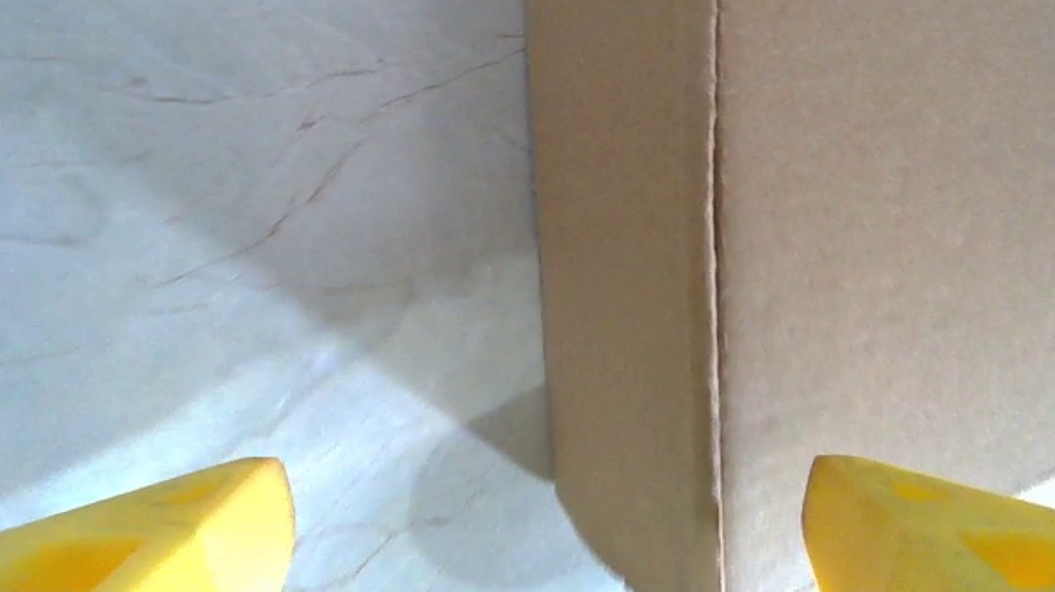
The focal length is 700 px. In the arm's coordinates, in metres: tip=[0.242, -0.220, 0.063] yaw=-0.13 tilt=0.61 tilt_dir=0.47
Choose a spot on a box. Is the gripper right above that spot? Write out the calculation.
Box: at (826, 29)
Where the gripper would land: (422, 390)
Gap right in the image ≈ 0.042 m
Gap up in the image ≈ 0.062 m
Image right, in the arm's axes = (cos(yaw), sin(yaw)) = (cos(-0.13), sin(-0.13)) = (0.992, -0.130)
Image up, in the arm's axes = (-sin(yaw), cos(yaw)) = (0.130, 0.992)
Move = gap right * image right + gap up * image up = 0.042 * (0.992, -0.130) + 0.062 * (0.130, 0.992) = (0.050, 0.056) m
Goal = tip + move = (0.242, -0.220) + (0.050, 0.056) = (0.292, -0.164) m
Length of the move = sqrt(0.050^2 + 0.056^2) = 0.075 m
Lined up (within 0.02 m)? 0.075 >= 0.02, so no
